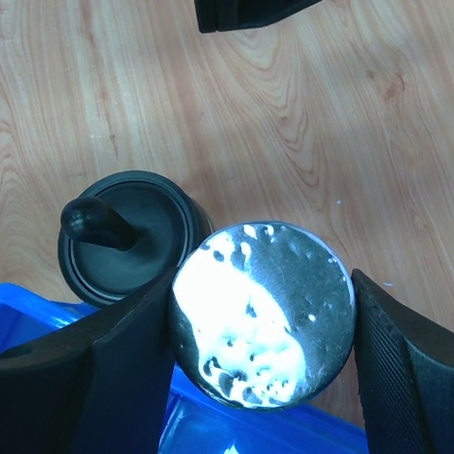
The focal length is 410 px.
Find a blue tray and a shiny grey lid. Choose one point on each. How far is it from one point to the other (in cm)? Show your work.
Blue tray: at (12, 317), depth ≈ 20.2 cm
Shiny grey lid: at (263, 307), depth ≈ 11.9 cm
Offset in the image plane ≈ 13.1 cm
Depth offset = 20.2 − 11.9 = 8.3 cm
Total distance = √(offset in the image plane² + depth offset²) = √(13.1² + 8.3²) = 15.5 cm
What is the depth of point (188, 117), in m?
0.305
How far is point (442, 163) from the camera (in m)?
0.286
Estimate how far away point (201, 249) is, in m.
0.125
